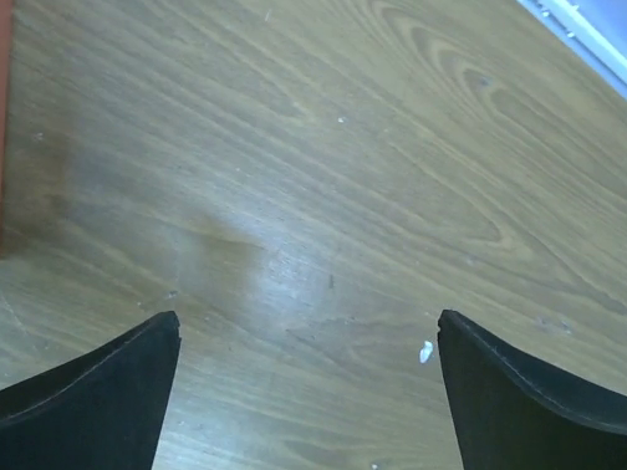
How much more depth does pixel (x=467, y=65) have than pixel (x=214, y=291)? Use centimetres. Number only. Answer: 4.4
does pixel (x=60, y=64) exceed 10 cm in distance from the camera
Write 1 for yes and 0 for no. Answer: 1
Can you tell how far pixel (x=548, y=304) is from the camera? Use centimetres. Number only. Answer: 32.7
